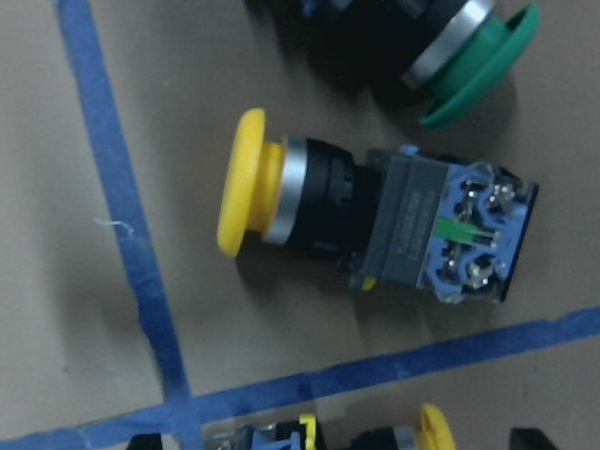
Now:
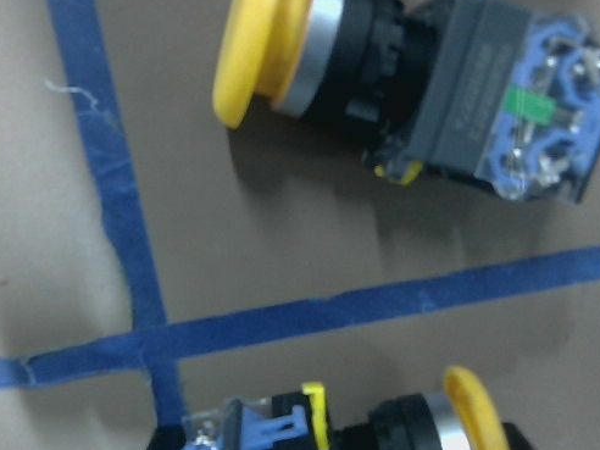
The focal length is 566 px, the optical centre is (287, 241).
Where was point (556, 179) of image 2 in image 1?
[485, 282]
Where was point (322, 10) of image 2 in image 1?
[292, 171]
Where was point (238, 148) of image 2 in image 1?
[242, 260]
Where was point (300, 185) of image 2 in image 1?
[292, 284]
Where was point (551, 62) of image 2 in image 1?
[470, 198]
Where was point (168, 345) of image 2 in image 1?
[194, 414]
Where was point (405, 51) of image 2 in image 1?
[355, 199]
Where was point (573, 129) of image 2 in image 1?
[493, 245]
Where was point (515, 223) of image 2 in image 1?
[471, 305]
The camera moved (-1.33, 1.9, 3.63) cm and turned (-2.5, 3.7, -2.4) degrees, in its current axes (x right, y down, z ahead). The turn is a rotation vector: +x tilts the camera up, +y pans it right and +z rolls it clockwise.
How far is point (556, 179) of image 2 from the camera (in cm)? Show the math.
In image 1: (485, 282)
Lens distortion: small
Corrected for the turn = (485, 282) rotated by (2.5, -3.7, 2.4) degrees = (443, 264)
Disparity in x = 443 - 556 = -113 px
Pixels from centre = 443 - 287 = 156 px
Depth = (focal length * move right - pixels from centre * move ahead) / disparity = (566 * (-1.33) - 156 * 3.63) / (-113) = (-752.78 - 566.28) / (-113) = -1319.06 / (-113) = 11.7 cm
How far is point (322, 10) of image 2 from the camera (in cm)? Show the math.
In image 1: (292, 171)
Lens distortion: small
Corrected for the turn = (292, 171) rotated by (2.5, -3.7, 2.4) degrees = (259, 145)
Disparity in y = 145 - 10 = 135 px
Pixels from centre = 145 - 241 = -96 px
Depth = (focal length * move down - pixels from centre * move ahead) / disparity = (566 * 1.9 - (-96) * 3.63) / 135 = (1075.4 - (-348.48)) / 135 = 1423.88 / 135 = 10.5 cm
